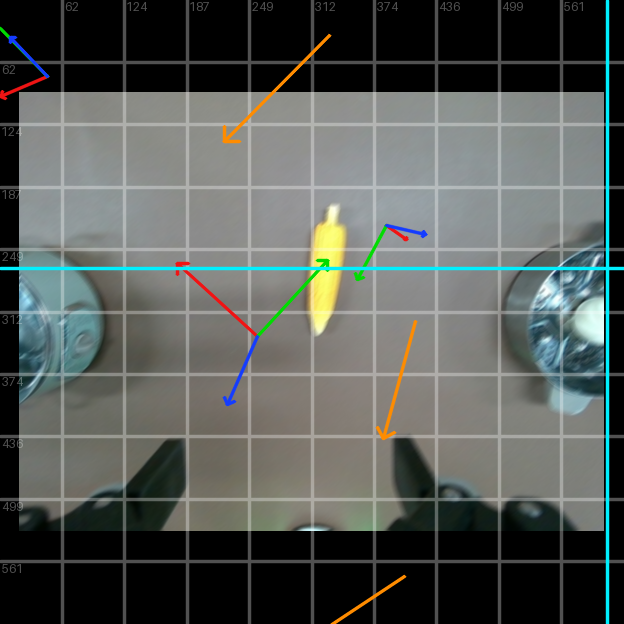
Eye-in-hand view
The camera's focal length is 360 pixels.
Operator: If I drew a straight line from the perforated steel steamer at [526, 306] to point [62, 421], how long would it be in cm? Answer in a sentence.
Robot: Measured point to point, the perforated steel steamer at [526, 306] and point [62, 421] are 84.7 centimetres apart.
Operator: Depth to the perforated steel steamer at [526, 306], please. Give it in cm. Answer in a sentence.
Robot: The distance between the lens and the perforated steel steamer at [526, 306] is 53.5 centimetres.
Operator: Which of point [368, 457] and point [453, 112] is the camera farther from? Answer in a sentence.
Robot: Of point [368, 457] and point [453, 112], the more remote from the camera is point [368, 457].
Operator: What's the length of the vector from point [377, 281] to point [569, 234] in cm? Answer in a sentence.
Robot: Between point [377, 281] and point [569, 234], the distance is 31.7 centimetres.
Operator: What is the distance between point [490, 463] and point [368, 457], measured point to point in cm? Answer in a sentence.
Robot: As the crow flies, point [490, 463] to point [368, 457] is 22.6 centimetres.
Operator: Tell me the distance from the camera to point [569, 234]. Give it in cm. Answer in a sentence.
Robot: The depth of point [569, 234] is 56.7 centimetres.
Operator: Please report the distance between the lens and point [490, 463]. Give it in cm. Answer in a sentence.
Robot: The picture puts point [490, 463] at a depth of 65.2 centimetres.
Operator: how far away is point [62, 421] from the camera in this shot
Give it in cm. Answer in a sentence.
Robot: The depth of point [62, 421] is 67.2 centimetres.
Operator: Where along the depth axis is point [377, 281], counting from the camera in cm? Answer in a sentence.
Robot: Relative to the camera, point [377, 281] sits at a depth of 59.6 centimetres.
